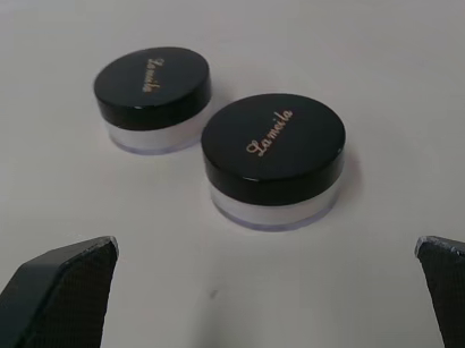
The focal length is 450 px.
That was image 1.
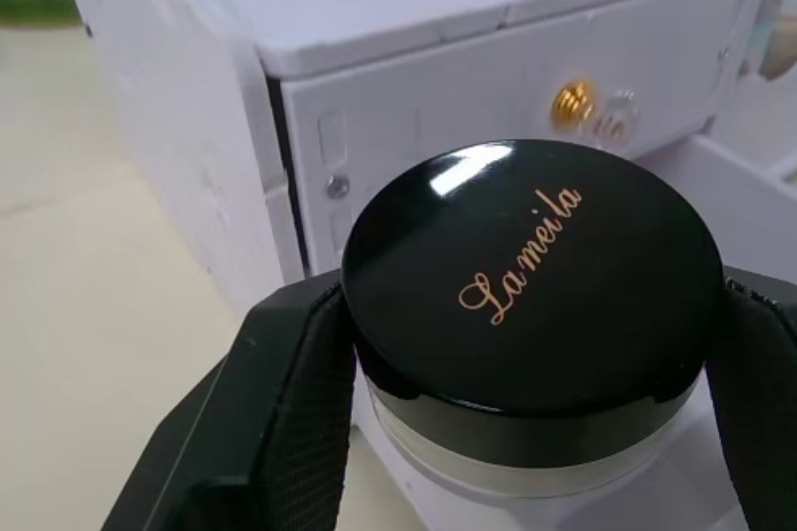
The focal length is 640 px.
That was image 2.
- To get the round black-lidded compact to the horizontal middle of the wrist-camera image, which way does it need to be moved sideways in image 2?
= left
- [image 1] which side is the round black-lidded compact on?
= left
